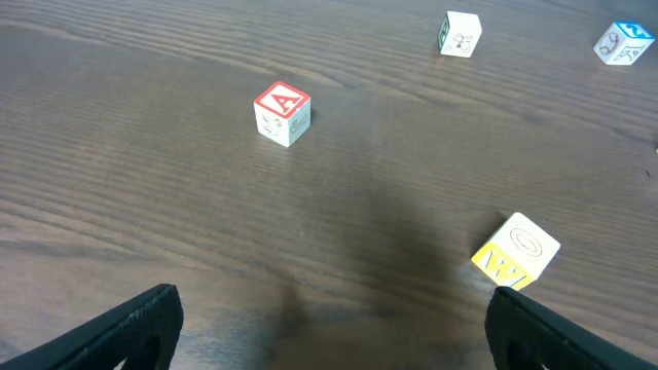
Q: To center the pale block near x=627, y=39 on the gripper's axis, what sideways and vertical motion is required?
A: 28.5cm to the right / 5.8cm up
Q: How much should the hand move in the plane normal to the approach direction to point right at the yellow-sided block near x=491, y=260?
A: 9.4cm to the right / 5.3cm down
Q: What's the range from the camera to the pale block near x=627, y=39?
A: around 31.9cm
